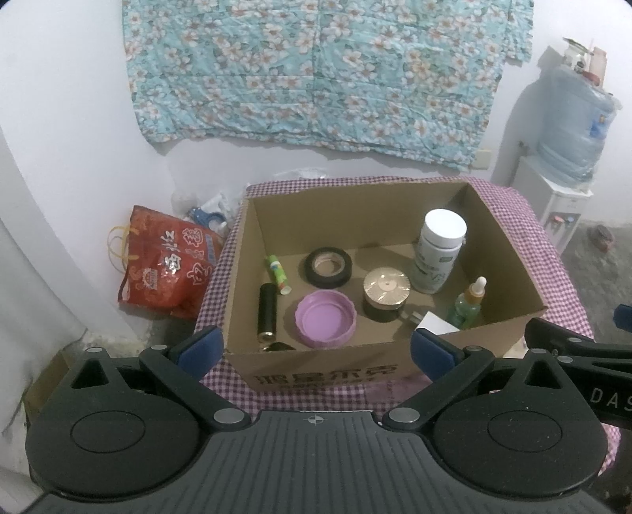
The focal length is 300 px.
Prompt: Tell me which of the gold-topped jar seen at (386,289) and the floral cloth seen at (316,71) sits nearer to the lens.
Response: The nearer one is the gold-topped jar.

